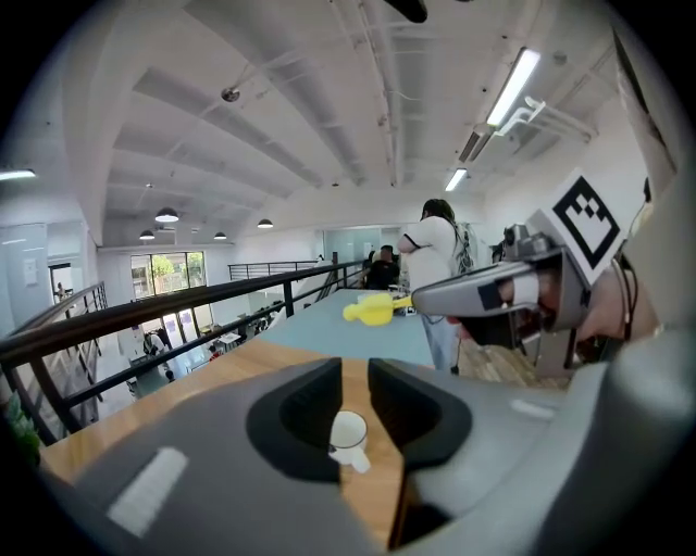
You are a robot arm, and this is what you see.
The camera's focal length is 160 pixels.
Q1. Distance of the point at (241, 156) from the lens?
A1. 10.3 feet

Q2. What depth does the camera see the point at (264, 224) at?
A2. 16.5 feet

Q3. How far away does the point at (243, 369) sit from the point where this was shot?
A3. 1.6 feet

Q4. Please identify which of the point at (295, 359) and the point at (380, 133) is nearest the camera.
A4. the point at (295, 359)

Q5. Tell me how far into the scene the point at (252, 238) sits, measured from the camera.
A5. 21.5 feet

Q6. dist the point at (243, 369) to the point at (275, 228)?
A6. 22.1 feet

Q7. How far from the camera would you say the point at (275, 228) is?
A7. 20.4 feet

